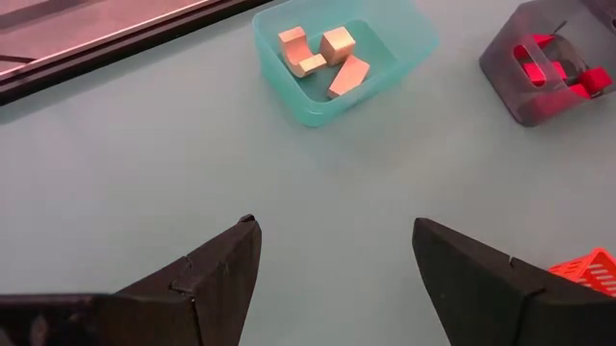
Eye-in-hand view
What's the additional depth of the spot at pixel (573,70) compared with the spot at pixel (261,157) in mm? Just the number.
Answer:
113
What's the additional depth of the spot at pixel (59,157) compared with the spot at pixel (497,316) in mm? Just the number.
Answer:
242
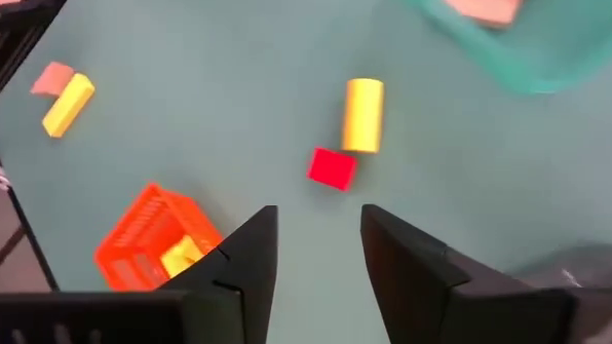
What's the additional depth of the spot at pixel (229,110) compared with the spot at pixel (479,268) in mm? Just the number.
Answer:
290
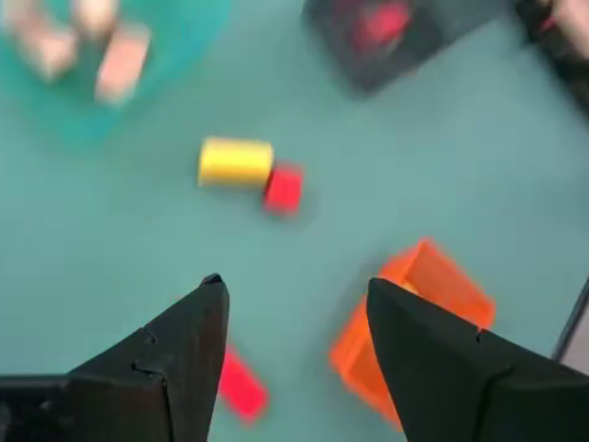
What's the additional depth of the spot at pixel (531,119) compared with the spot at pixel (341,258) in mm? Just the number.
Answer:
146
